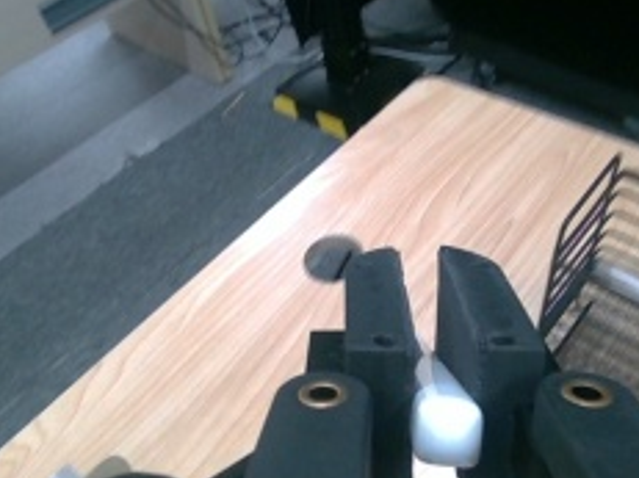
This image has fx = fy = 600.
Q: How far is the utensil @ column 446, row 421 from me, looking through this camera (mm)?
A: About 76 millimeters.
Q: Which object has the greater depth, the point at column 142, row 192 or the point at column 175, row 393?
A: The point at column 142, row 192, I'd say.
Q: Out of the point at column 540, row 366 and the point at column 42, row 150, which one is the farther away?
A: The point at column 42, row 150, by depth.
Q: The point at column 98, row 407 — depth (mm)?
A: It's 436 millimeters away.
